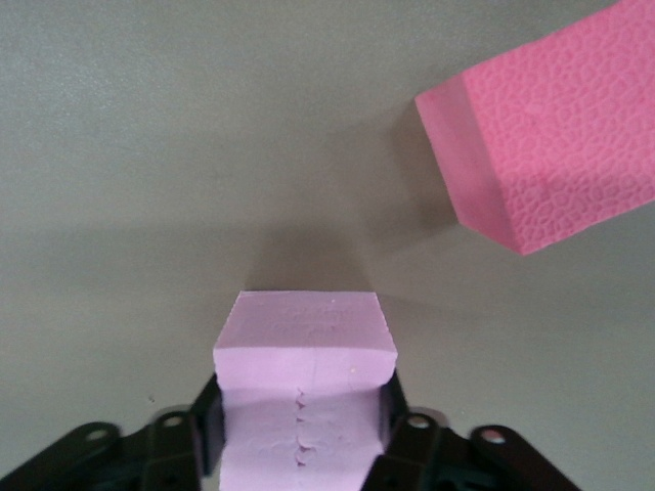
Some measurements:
Checking: how far is point (382, 414) from the pink cube near (305, 353)? Roughly is fine. Answer: around 3 centimeters
checking depth order, the pink cube near (305, 353) or point (423, 370) nearer the camera? Answer: the pink cube near (305, 353)
Please compute the straight-line distance between point (525, 157) and point (211, 460). Roughly is fine. Answer: around 13 centimeters
From the camera, how far is point (525, 157)? Roughly is fine. Answer: around 11 centimeters
Say the depth of point (360, 309). Roughly is fine. Answer: around 16 centimeters
